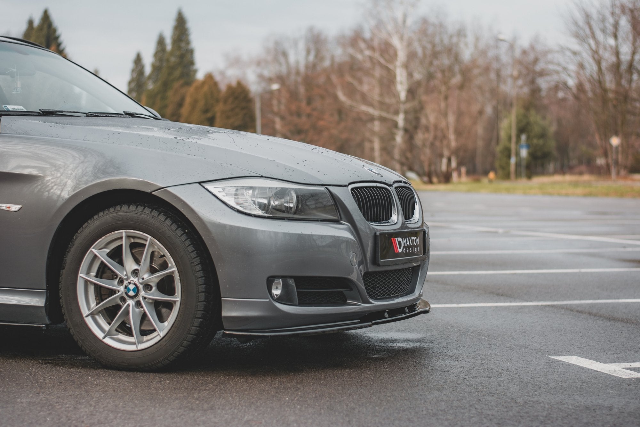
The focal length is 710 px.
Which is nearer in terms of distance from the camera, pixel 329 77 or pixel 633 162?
pixel 633 162

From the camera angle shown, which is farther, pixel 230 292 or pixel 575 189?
pixel 575 189

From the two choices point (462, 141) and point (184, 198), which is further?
point (462, 141)

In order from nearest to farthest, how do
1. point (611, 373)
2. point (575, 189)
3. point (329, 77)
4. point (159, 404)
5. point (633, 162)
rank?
1. point (159, 404)
2. point (611, 373)
3. point (575, 189)
4. point (633, 162)
5. point (329, 77)

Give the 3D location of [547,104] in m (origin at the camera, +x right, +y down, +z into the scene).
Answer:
(17.31, -8.28, 54.16)

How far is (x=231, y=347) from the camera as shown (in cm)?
417

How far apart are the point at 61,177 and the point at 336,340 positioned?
6.21 feet

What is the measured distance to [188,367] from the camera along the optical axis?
3.62 m

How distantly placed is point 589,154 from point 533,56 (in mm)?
10694

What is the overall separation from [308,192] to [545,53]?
137 feet

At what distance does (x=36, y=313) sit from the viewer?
3.62 metres

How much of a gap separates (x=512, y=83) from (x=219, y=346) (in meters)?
61.2

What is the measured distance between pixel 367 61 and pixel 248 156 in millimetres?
37652

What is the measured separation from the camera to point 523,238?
11203mm

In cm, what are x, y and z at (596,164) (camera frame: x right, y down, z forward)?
(2020, -357, 5191)

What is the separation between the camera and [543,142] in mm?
60656

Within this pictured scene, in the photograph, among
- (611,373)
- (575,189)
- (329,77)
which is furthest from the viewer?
(329,77)

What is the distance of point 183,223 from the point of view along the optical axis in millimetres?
3451

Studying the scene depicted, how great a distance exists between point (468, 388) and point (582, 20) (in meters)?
39.8

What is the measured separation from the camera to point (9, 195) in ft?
11.9

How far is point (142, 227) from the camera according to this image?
3.48 meters

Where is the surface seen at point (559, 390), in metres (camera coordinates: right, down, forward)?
(1.11, 0.82, 3.29)

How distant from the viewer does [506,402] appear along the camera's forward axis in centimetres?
310
